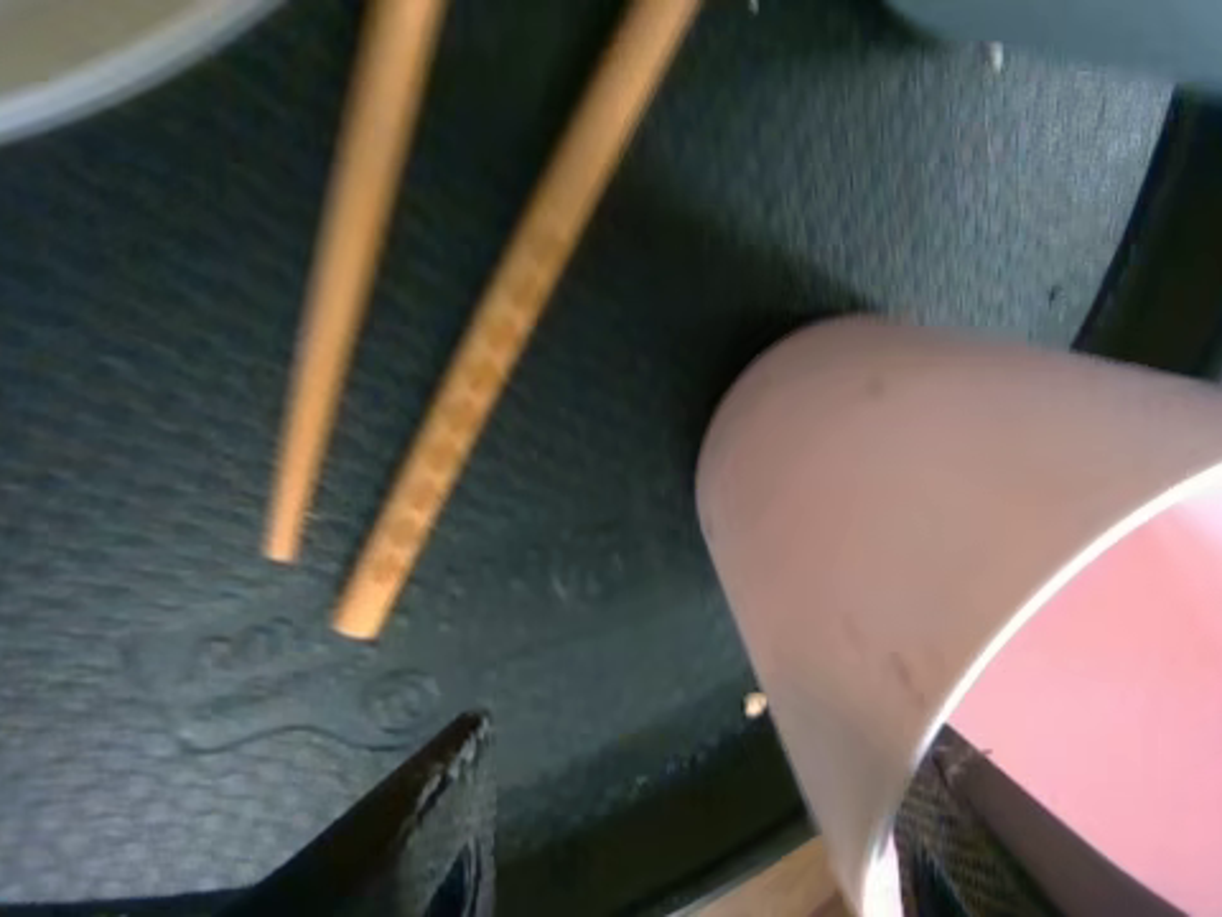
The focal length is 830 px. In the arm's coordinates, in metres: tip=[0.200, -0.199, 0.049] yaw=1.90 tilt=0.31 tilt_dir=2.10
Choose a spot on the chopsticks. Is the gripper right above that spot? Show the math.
Chopsticks: at (497, 306)
Going straight down, the gripper lands at: (592, 519)
Gap right in the image ≈ -0.014 m
Gap up in the image ≈ 0.041 m
Image right, in the arm's axes = (cos(yaw), sin(yaw)) = (cos(1.90), sin(1.90)) = (-0.323, 0.946)
Image up, in the arm's axes = (-sin(yaw), cos(yaw)) = (-0.946, -0.323)
Move = gap right · image right + gap up · image up = -0.014 · (-0.323, 0.946) + 0.041 · (-0.946, -0.323) = (-0.034, -0.026) m
New position = tip + move = (0.200, -0.199) + (-0.034, -0.026) = (0.166, -0.225) m
Length of the move = √((-0.034)² + (-0.026)²) = 0.043 m
Lined up (within 0.02 m)? 0.043 ≥ 0.02, so no
